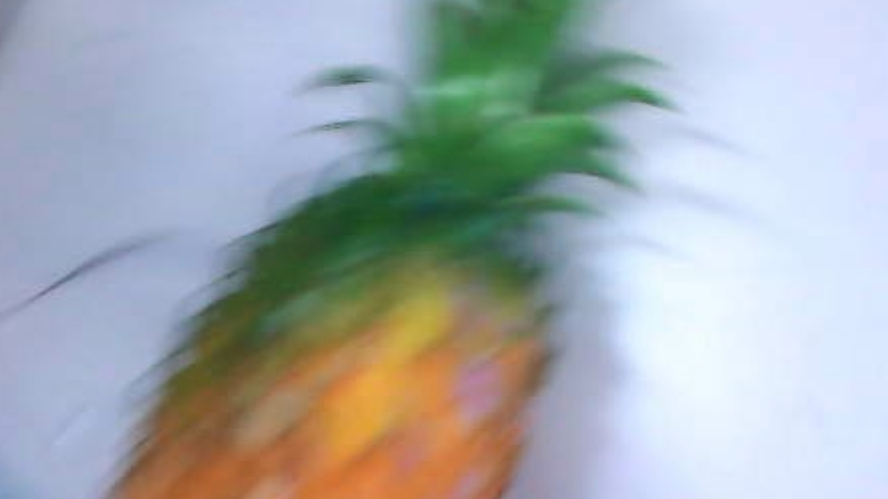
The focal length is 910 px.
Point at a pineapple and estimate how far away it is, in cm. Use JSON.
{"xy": [317, 477], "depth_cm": 21.8}
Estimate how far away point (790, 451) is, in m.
0.265
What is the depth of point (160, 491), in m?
0.237
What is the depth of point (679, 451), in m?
0.276
